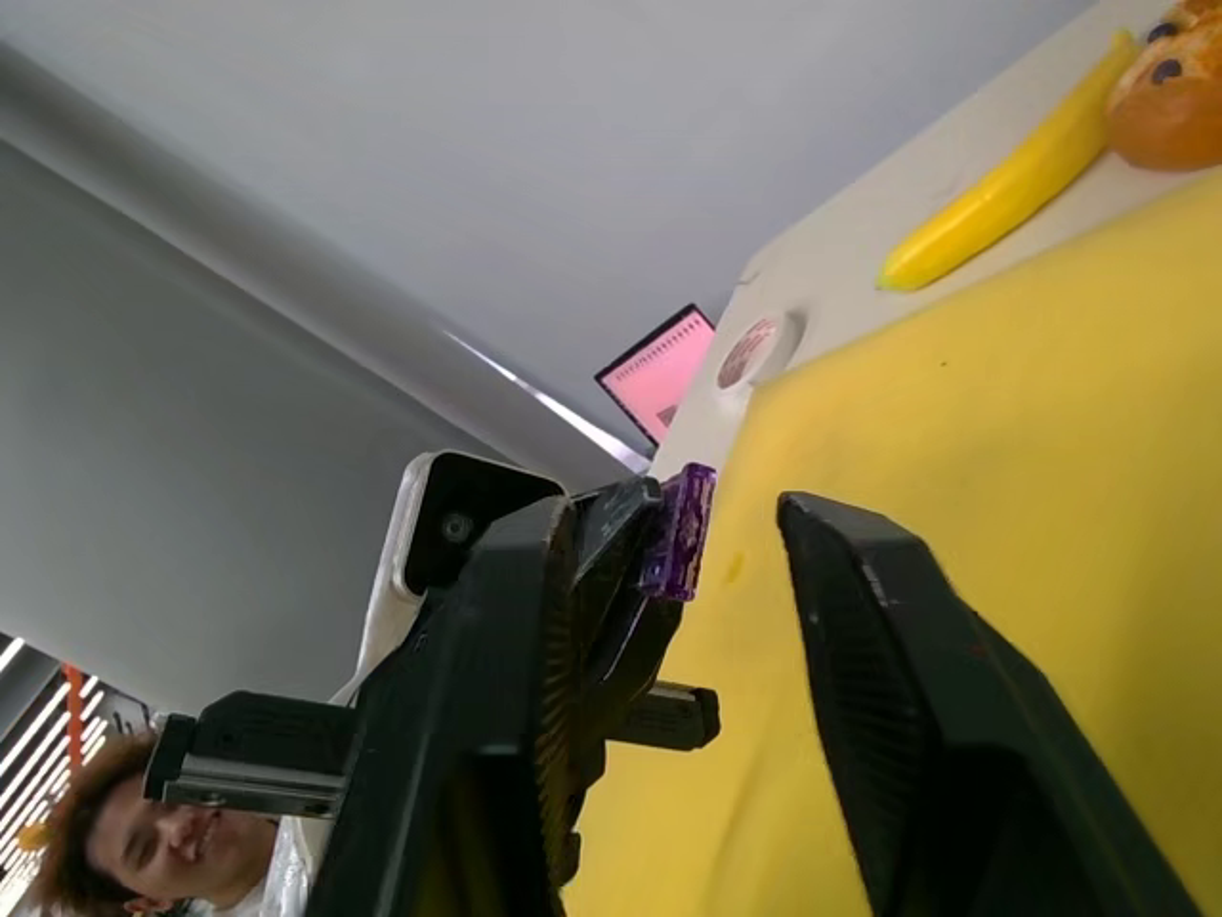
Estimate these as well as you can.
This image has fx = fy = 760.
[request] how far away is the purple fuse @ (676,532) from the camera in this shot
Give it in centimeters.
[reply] 11.3 cm
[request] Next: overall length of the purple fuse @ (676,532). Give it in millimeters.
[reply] 21 mm
